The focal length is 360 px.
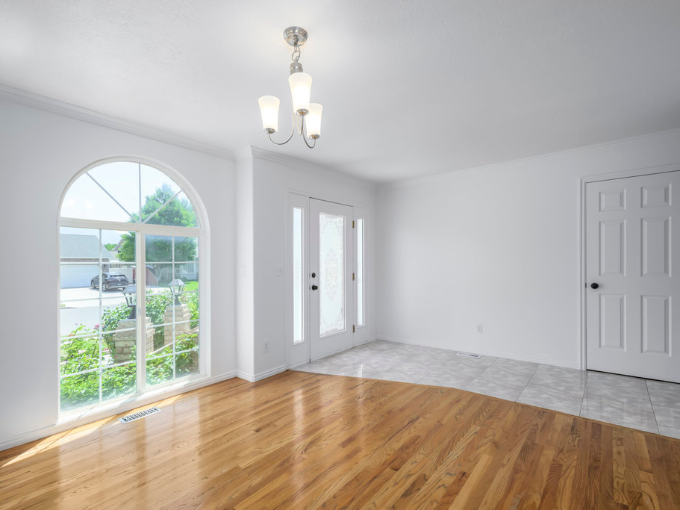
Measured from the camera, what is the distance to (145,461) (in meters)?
2.34

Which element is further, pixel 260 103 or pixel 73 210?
pixel 73 210

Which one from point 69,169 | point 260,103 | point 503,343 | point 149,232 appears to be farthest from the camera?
point 503,343

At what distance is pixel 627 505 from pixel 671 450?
0.88 metres

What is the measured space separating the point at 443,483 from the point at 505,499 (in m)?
0.33

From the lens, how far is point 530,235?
453 cm

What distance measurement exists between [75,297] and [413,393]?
3.10 meters

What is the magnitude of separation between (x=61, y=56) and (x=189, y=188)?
1.68 m

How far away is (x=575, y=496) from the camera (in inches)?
78.9

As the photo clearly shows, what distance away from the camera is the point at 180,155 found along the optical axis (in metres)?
3.61

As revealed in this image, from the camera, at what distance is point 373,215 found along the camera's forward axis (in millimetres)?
5841

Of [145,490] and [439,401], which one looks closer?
[145,490]

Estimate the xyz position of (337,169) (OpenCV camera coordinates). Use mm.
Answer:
(-34, -1158, 4919)

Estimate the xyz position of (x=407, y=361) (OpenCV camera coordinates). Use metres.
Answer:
(0.85, 1.34, 4.60)

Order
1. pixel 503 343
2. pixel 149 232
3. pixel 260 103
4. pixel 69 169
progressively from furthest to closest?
pixel 503 343
pixel 149 232
pixel 69 169
pixel 260 103

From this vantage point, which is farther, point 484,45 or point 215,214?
point 215,214

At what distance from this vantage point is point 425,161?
4557mm

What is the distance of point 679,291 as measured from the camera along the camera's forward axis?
3687 millimetres

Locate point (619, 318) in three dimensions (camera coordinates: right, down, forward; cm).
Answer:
(302, 69, 398)

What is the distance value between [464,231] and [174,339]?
3863 millimetres

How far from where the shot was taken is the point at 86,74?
7.64 feet

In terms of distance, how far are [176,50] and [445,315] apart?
14.7 feet

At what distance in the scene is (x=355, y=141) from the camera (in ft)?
12.3
